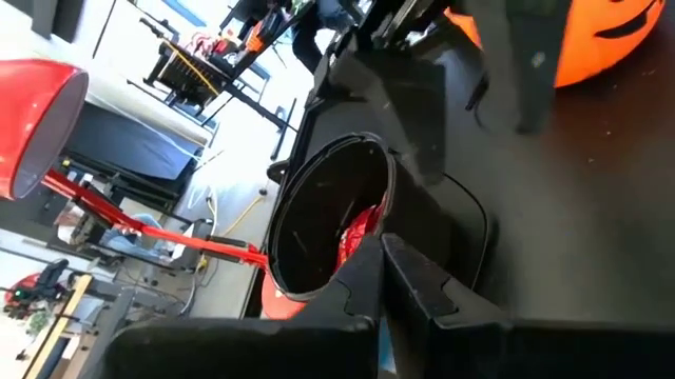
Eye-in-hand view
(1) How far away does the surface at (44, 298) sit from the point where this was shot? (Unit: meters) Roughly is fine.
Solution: Around 2.66 meters.
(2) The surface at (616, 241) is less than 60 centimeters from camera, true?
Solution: Yes.
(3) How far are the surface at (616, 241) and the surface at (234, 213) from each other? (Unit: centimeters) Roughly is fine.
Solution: They're about 307 centimeters apart.
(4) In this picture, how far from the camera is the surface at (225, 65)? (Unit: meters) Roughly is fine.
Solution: Somewhere near 2.26 meters.
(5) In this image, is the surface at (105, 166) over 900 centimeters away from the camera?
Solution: No.
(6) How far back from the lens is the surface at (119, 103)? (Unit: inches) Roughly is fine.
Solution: Estimated at 157 inches.
